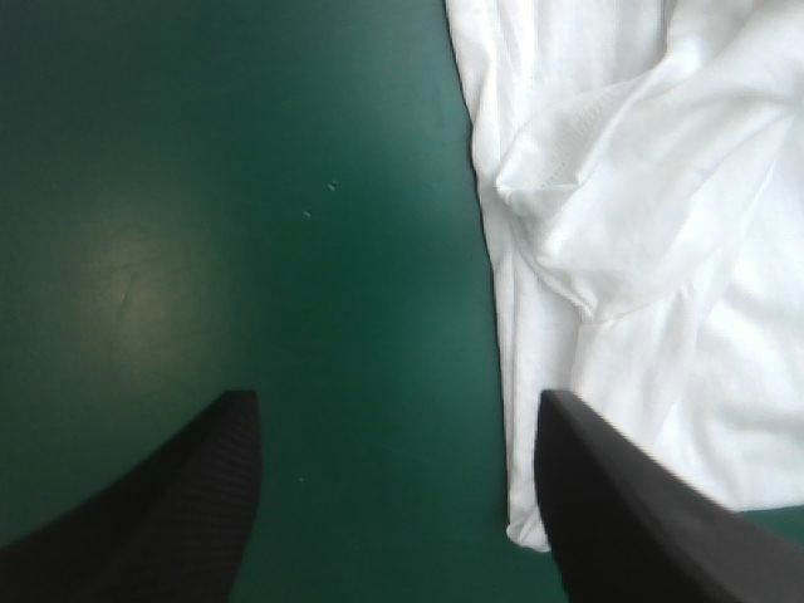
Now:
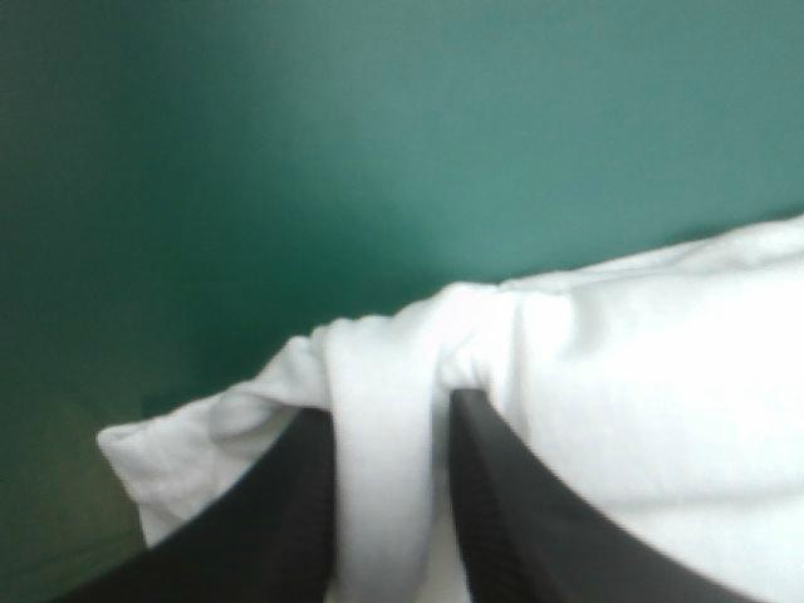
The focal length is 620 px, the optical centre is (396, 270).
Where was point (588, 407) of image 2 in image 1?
out of view
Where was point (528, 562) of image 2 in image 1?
on the gripper
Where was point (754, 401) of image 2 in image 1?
out of view
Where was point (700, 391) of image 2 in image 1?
out of view
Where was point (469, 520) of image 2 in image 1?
on the gripper
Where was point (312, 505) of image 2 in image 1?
on the gripper
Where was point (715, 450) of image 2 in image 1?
out of view
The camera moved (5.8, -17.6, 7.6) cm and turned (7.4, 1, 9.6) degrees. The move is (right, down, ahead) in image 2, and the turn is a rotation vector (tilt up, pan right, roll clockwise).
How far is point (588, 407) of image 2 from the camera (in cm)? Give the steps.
Match in image 1: out of view, so can't triangulate
Estimated depth ≈ 12.4 cm
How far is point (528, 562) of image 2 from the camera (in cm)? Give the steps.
Match in image 1: it moves with the camera, so can't triangulate
Estimated depth ≈ 6.5 cm
